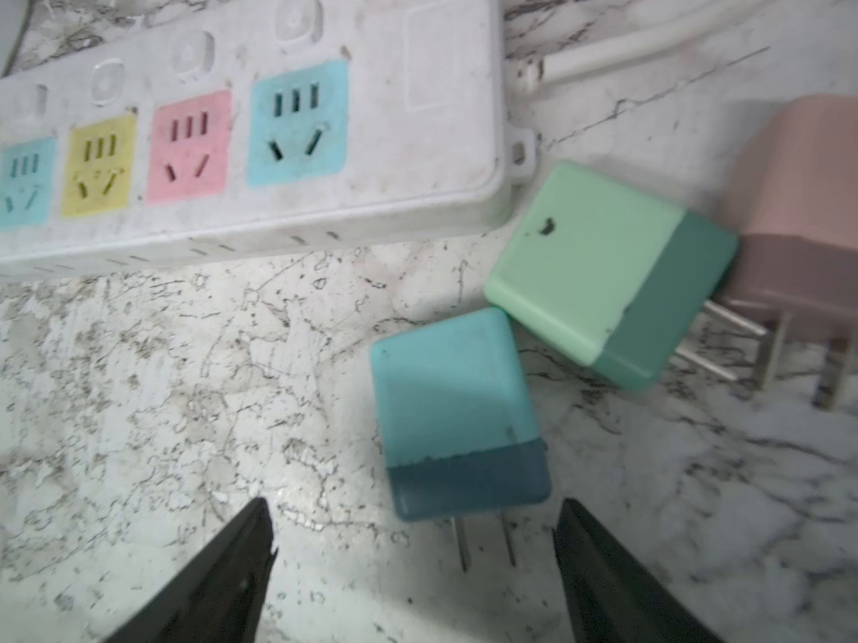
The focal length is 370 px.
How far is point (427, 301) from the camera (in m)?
0.130
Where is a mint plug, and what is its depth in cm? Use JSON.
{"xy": [601, 268], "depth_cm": 9.1}
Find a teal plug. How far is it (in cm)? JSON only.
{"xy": [458, 411], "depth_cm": 9.6}
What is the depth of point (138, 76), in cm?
13.9
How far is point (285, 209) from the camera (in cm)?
11.4
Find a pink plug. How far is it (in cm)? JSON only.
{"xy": [845, 224], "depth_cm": 8.0}
